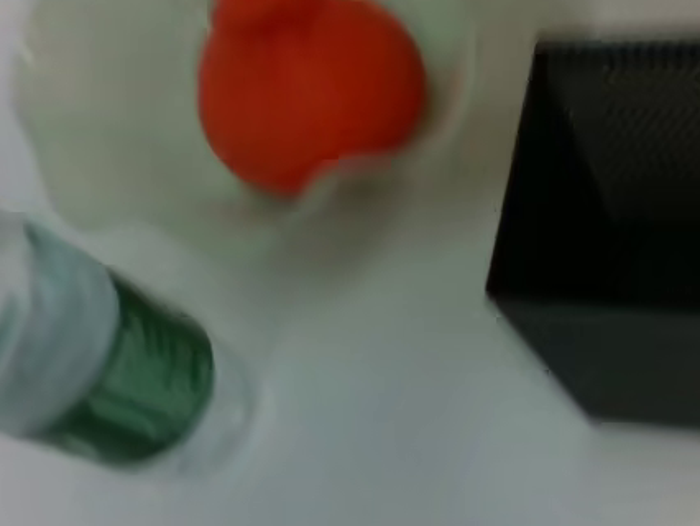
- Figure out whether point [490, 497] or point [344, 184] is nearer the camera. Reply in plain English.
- Point [490, 497] is closer to the camera.
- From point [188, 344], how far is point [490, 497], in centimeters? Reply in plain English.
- Approximately 10.6 cm.
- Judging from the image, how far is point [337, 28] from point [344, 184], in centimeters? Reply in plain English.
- Just about 5.9 cm.
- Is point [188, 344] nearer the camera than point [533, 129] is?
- no
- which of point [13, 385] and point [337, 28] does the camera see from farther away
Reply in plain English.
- Point [337, 28] is deeper.
